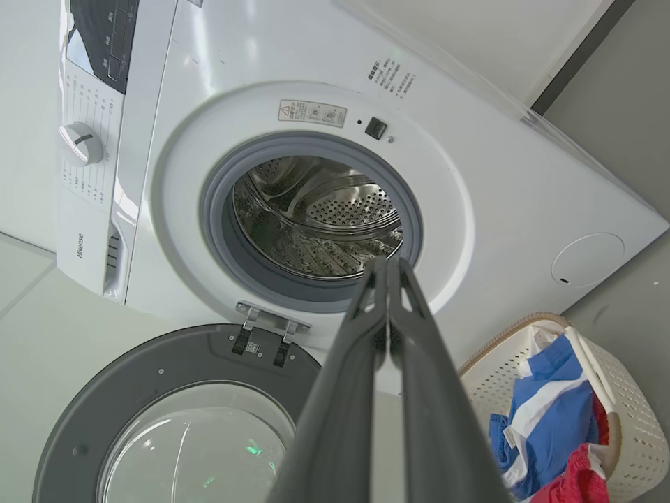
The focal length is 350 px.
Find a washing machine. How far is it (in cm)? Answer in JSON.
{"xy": [281, 151], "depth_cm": 44.8}
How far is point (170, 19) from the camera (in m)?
0.350
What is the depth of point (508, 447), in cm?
50.1
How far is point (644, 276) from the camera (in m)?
0.544
